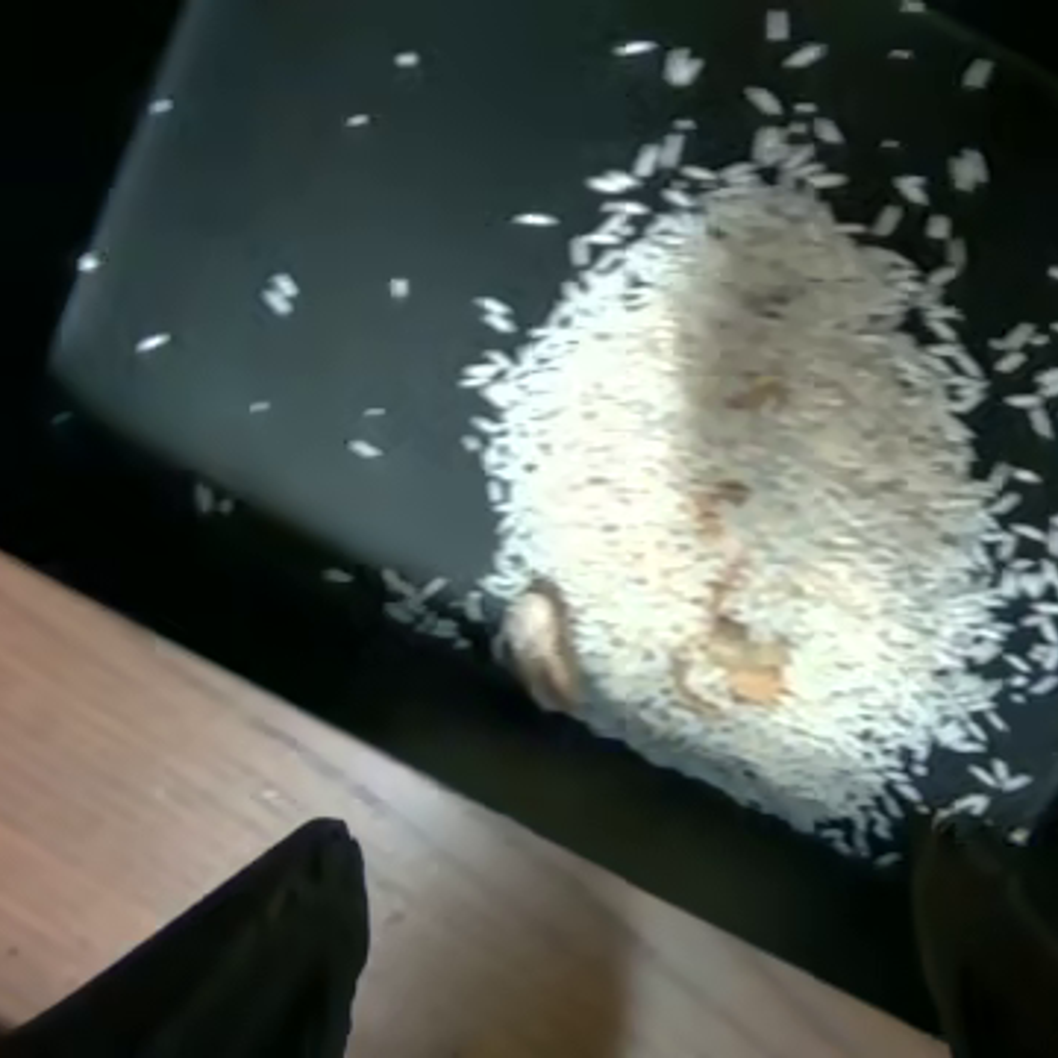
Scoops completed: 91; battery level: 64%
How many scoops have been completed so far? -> 91 scoops
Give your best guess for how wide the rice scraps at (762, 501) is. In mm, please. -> 107 mm
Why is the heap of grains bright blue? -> It isn't blue; it's whitish.
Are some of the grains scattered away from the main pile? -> Yes, many loose grains lie scattered around the pile.
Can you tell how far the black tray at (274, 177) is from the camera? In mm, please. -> 204 mm
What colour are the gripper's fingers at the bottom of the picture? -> Black
